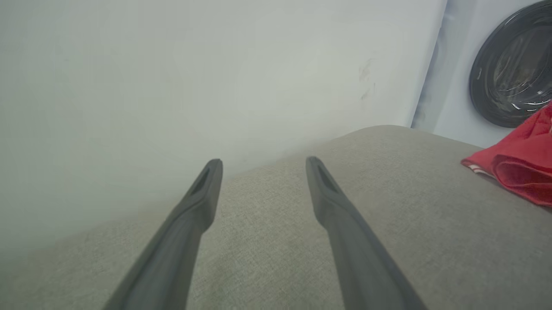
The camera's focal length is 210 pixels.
measured depth of the pale wall @ (193,86) ... 36.9 centimetres
pixel (308,256) camera distance ... 17.5 centimetres
depth at pixel (436,16) ... 78.7 centimetres
